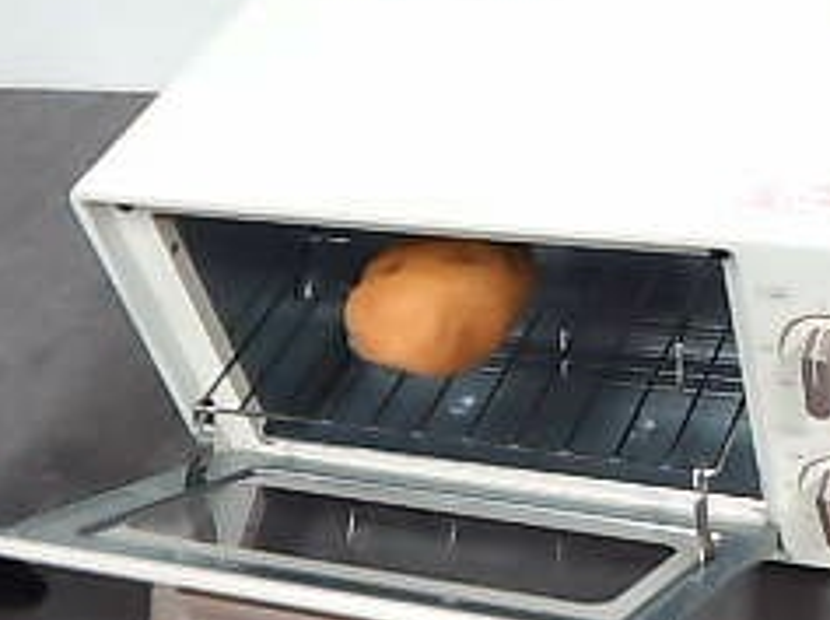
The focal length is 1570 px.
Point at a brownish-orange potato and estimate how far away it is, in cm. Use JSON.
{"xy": [436, 306], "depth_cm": 64.0}
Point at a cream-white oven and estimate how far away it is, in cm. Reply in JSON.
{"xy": [747, 159], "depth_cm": 59.6}
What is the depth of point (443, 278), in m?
0.641
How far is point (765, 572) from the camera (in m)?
0.716
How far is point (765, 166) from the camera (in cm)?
59.0
